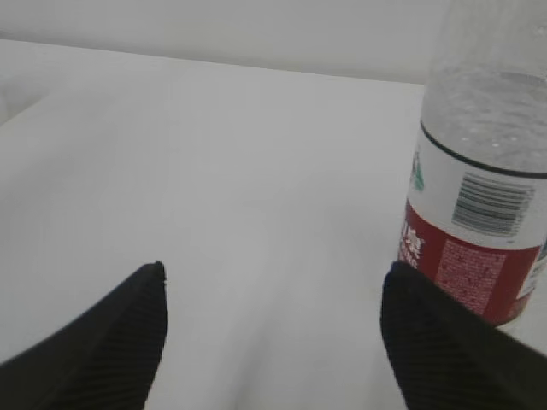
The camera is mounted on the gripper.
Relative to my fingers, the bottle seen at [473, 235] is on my right.
